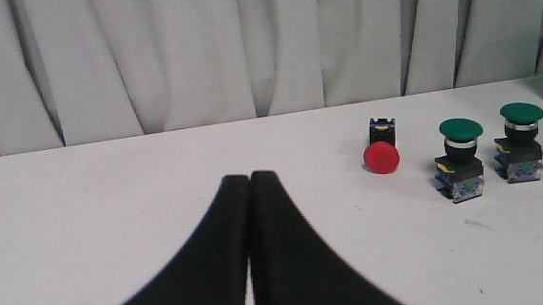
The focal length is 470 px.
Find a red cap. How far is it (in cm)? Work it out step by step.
Position in the image: (380, 157)
Edges: (363, 157), (398, 157)
Apparent size = 398 − 363 = 35 px
Actual size ≈ 3.8 cm
Distance = focal length × actual size ÷ apparent size = 470 × 3.8 ÷ 35 = 51.0 cm
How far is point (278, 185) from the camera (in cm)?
11.2
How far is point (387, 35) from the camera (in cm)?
65.9
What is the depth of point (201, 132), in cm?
67.7
